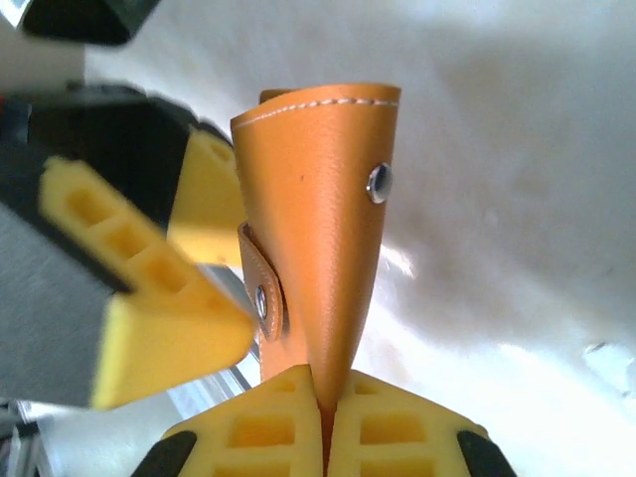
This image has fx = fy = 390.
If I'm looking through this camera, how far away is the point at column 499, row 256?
15.4 cm
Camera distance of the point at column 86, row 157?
12.8 cm
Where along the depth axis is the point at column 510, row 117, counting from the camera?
14.9 cm
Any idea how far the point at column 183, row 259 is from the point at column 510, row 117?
13.0 cm
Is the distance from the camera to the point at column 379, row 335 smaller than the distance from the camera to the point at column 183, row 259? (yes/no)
no
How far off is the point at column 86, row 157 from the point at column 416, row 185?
13.0 cm
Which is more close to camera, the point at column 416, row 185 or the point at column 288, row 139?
the point at column 288, row 139
